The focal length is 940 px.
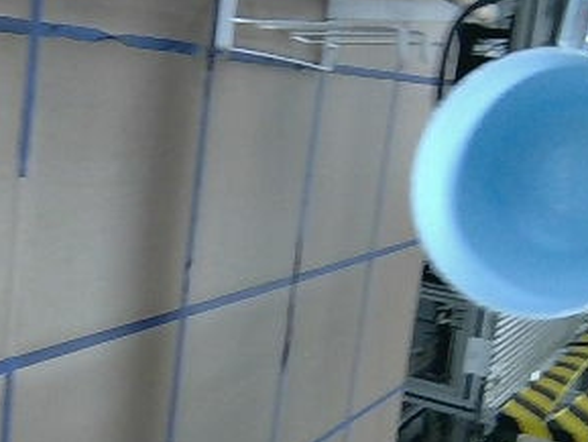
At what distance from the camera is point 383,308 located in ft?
4.55

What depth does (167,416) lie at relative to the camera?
88.6 centimetres

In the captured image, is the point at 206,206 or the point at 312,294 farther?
the point at 312,294

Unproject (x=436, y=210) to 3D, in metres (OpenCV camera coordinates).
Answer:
(0.051, -0.003, 0.353)

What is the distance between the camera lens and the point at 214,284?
925mm

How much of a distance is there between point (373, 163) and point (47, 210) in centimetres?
64.3

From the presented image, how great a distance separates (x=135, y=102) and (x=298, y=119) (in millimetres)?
304

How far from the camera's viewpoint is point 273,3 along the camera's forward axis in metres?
0.93

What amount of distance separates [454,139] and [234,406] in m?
0.70

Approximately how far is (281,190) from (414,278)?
525 millimetres

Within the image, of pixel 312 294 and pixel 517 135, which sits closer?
pixel 517 135

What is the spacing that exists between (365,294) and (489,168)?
3.120 ft

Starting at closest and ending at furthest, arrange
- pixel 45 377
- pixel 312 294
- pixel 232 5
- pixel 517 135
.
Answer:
1. pixel 517 135
2. pixel 45 377
3. pixel 232 5
4. pixel 312 294

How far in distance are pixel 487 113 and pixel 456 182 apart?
0.089 ft

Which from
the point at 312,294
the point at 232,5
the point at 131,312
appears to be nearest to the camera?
the point at 131,312

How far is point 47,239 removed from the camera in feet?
2.23

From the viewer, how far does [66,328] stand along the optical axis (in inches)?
28.30

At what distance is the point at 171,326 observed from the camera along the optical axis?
86.1 centimetres

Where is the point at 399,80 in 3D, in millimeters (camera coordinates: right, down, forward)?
(137, -185, 1280)

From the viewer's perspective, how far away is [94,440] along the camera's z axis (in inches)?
30.73

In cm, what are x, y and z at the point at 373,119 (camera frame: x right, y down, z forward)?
(9.8, -12.8, 122.1)

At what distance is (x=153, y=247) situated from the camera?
0.81 m
